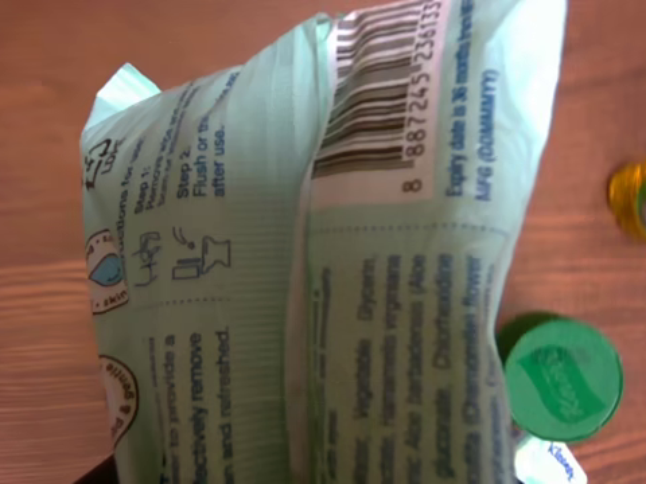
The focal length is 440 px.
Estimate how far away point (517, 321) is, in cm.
24.4
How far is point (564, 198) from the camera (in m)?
0.311
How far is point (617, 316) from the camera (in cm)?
31.5
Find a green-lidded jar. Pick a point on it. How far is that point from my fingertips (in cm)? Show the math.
Where the fingertips would meet: pixel (297, 397), depth ≈ 9.5 cm
Green-lidded jar: pixel (561, 358), depth ≈ 22.8 cm
Forward = object depth − fingertip depth = 22.8 − 9.5 = 13.3 cm
Right of the fingertips ≈ 13.8 cm
Down from the fingertips ≈ 2.7 cm
Distance = √(forward² + right² + down²) = √(13.3² + 13.8² + 2.7²) = 19.4 cm
